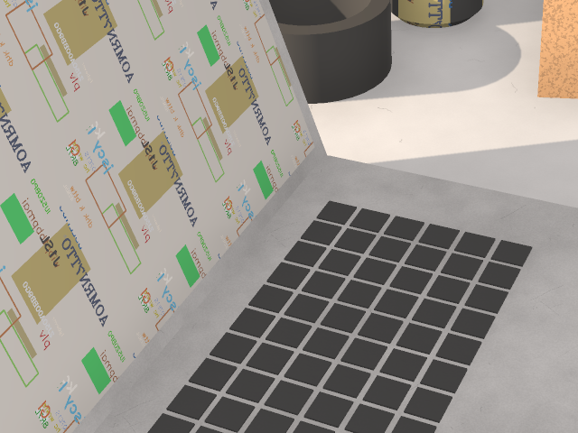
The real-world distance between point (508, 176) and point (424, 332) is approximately 155 mm.
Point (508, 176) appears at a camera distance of 671 mm.
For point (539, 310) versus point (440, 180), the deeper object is point (440, 180).
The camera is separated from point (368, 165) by 668 mm.
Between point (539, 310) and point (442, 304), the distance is 45 mm.
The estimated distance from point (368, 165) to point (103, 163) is 189 mm.
